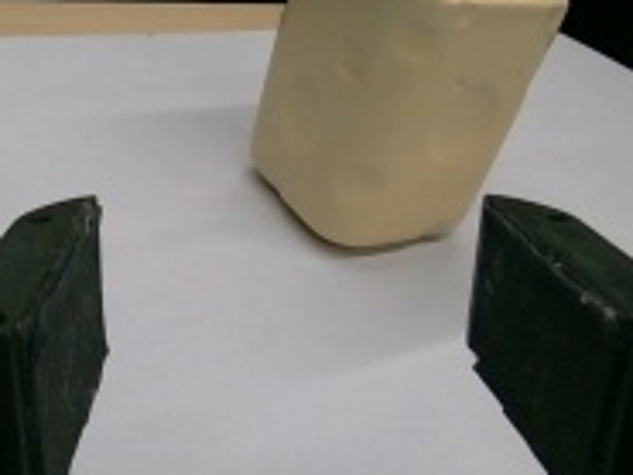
<question>Would you say pixel (354, 404) lies more than 3.9 in from where the camera is? True or false?</question>
<answer>True</answer>
<question>In three-dimensional space, how far apart are pixel (186, 401) and pixel (542, 329), in inches? No need to be exact.</question>
<answer>6</answer>
<question>Distance of pixel (217, 42) relative to pixel (56, 305), in inches? No need to be exact.</question>
<answer>16</answer>
<question>From the camera, how far is pixel (586, 305), in inches? No need to be exact.</question>
<answer>3</answer>
